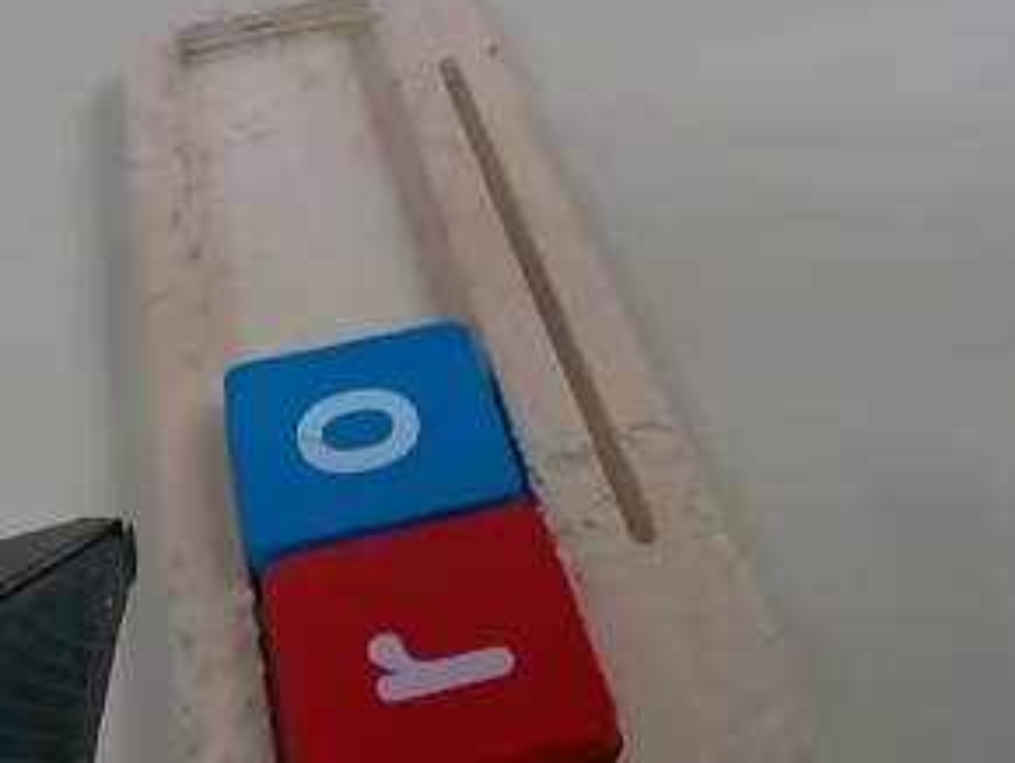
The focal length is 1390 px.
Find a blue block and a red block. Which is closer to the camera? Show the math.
Blue block: pixel (376, 432), depth ≈ 16.1 cm
Red block: pixel (439, 684), depth ≈ 13.6 cm
Depths: 13.6 < 16.1
Closer: red block
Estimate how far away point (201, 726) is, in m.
0.145
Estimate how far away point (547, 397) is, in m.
0.177
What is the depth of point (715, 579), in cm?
15.5
